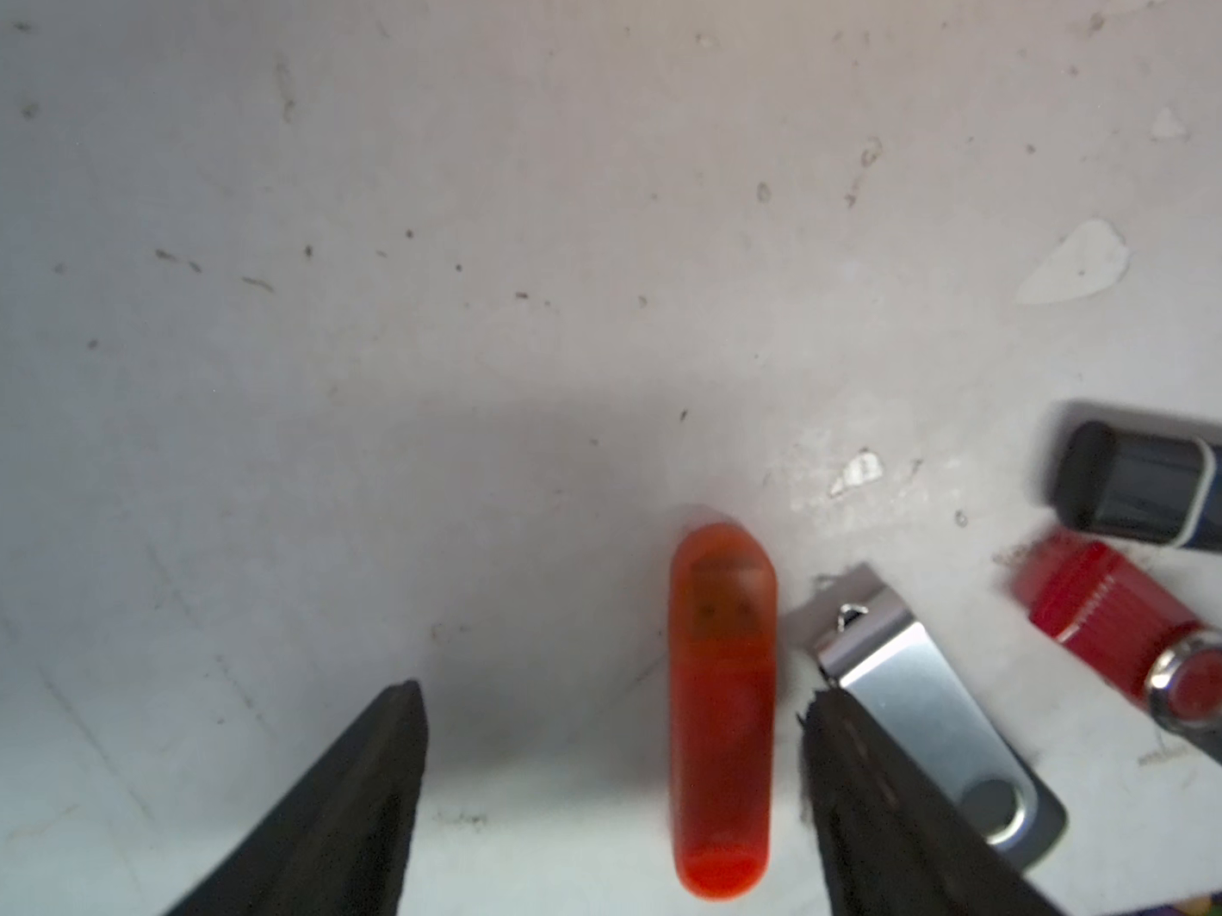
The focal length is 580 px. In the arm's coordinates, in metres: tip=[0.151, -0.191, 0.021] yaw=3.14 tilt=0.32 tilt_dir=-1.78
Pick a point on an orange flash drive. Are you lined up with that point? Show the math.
Orange flash drive: pixel (724, 706)
Where the gripper would land: (624, 687)
Error right in the image ≈ 0.015 m
Error up in the image ≈ 0.004 m
Image right, in the arm's axes = (cos(yaw), sin(yaw)) = (cos(3.14), sin(3.14)) = (-1.000, 0.002)
Image up, in the arm's axes = (-sin(yaw), cos(yaw)) = (-0.002, -1.000)
Move = error right × image right + error up × image up = 0.015 × (-1.000, 0.002) + 0.004 × (-0.002, -1.000) = (-0.015, -0.004) m
Target = tip + move = (0.151, -0.191) + (-0.015, -0.004) = (0.136, -0.195) m
Length of the move = √((-0.015)² + (-0.004)²) = 0.016 m
Lined up (within 0.02 m)? 0.016 < 0.02, so yes
